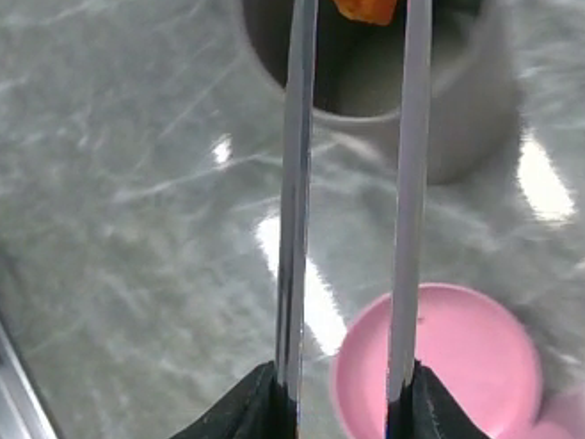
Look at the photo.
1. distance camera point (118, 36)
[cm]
49.4 cm
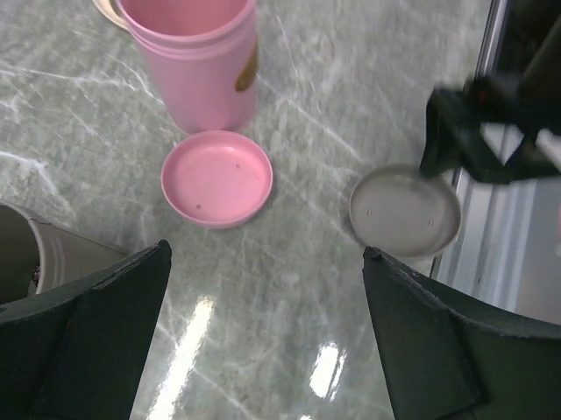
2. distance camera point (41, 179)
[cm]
37.0 cm
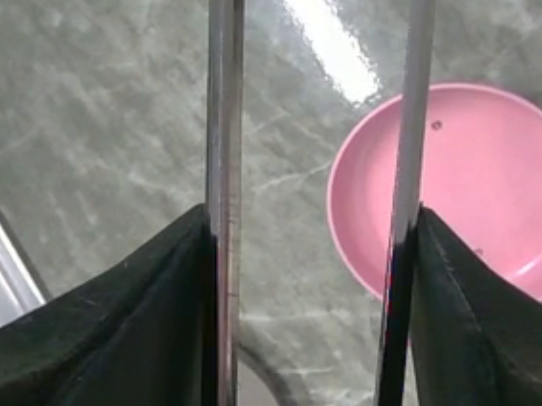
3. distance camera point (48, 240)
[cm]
45.2 cm
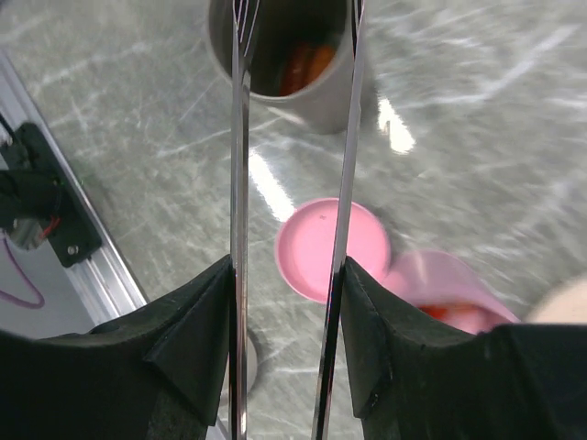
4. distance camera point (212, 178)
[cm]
42.3 cm
